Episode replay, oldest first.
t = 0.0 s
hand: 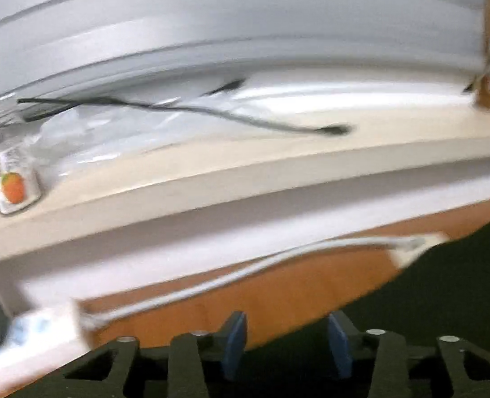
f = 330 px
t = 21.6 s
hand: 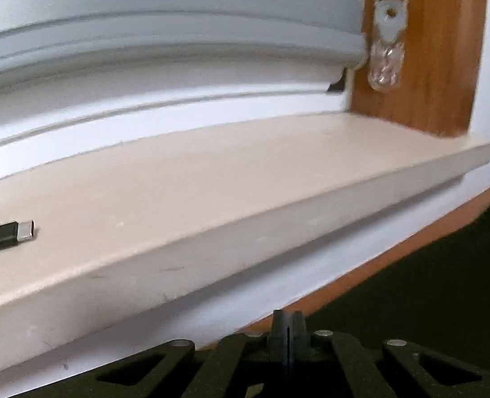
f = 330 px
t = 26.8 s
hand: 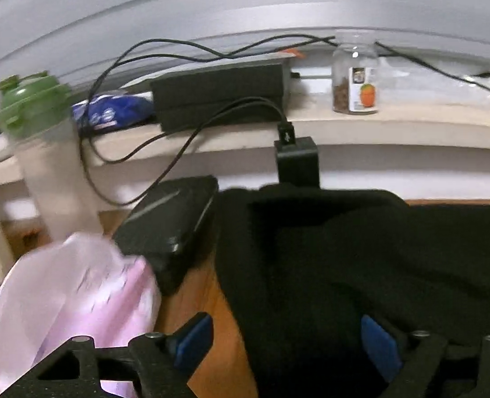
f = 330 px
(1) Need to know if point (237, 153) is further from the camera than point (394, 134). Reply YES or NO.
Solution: YES.
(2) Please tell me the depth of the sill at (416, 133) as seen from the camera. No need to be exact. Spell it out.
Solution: Three hundred four millimetres.
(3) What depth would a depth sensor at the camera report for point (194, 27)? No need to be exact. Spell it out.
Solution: Three hundred ninety-nine millimetres.
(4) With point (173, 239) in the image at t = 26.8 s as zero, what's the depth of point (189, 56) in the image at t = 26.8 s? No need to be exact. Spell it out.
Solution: One hundred thirty-one millimetres.
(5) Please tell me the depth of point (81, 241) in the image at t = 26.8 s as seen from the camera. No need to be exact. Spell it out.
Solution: One hundred ninety-nine millimetres.
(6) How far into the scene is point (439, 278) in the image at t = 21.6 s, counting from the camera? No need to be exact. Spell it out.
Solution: Two hundred fifty-two millimetres.
